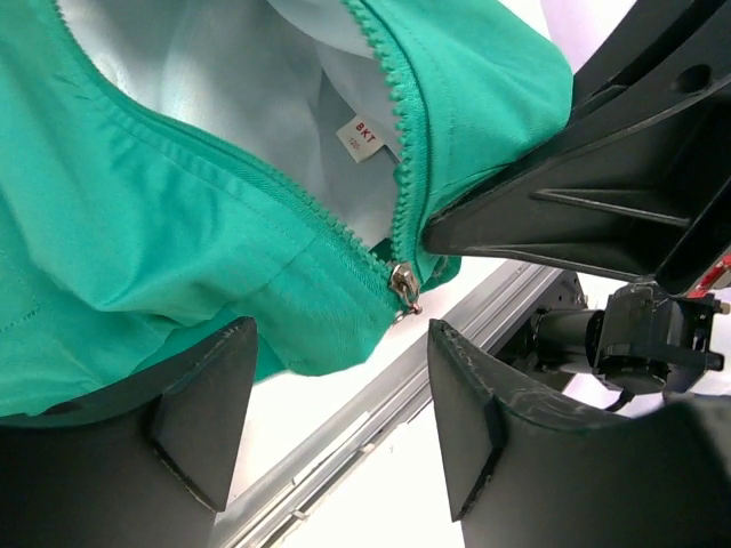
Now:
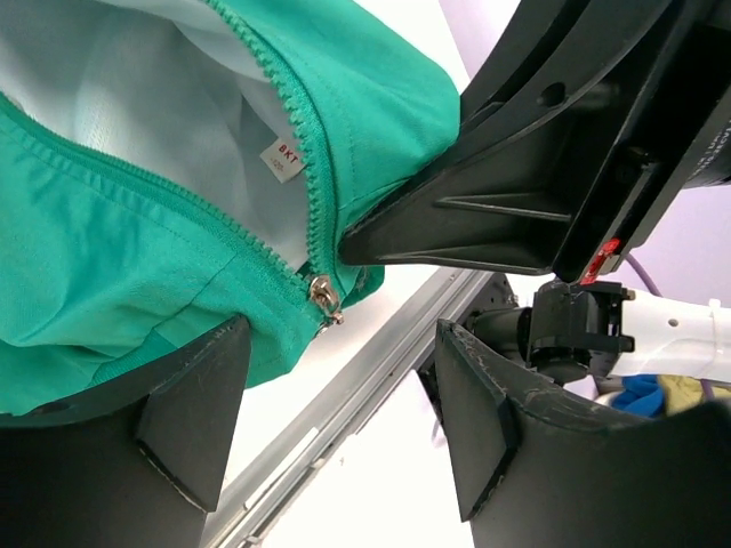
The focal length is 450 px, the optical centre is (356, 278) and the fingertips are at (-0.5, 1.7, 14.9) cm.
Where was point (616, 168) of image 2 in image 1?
out of view
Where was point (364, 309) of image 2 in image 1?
[429, 298]
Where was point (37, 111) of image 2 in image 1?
[127, 80]
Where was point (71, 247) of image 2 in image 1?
[147, 215]
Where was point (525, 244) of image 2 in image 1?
[626, 247]
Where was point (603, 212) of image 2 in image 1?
[728, 219]
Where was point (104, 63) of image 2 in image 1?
[192, 32]
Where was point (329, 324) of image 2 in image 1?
[406, 313]
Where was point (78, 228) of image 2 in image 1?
[154, 197]
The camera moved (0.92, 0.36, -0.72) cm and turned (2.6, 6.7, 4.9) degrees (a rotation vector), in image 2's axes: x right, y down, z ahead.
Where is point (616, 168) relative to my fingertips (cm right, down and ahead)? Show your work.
Match in image 1: out of view, so can't triangulate
Depth ≈ 14.2 cm
Right of the camera = (x - centre x) · depth / focal length = (616 - 356) · 14.2 / 450 = 8.2 cm
Down from the camera = (y - centre y) · depth / focal length = (168 - 278) · 14.2 / 450 = -3.5 cm
From the fingertips = (right, down, depth) - fingertips = (8.2, -3.5, 14.2) - (-0.5, 1.7, 14.9) = (8.7, -5.2, -0.7) cm
If I closed now, would that point be between the fingertips? no
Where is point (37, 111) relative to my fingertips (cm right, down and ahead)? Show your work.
Match in image 1: (127, 80)
Lens distortion: small
Corrected for the turn = (127, 80) rotated by (-2.6, -6.7, -4.9) degrees = (45, 114)
Shift in x = 45 - 37 = 8 px, too small to triangulate
Depth ≈ 22.2 cm
Right of the camera ≈ -16.0 cm
Down from the camera ≈ -8.4 cm
From the fingertips = (right, down, depth) - fingertips = (-16.0, -8.4, 22.2) - (-0.5, 1.7, 14.9) = (-15.5, -10.1, 7.3) cm
If I closed now, would that point be between the fingertips? no
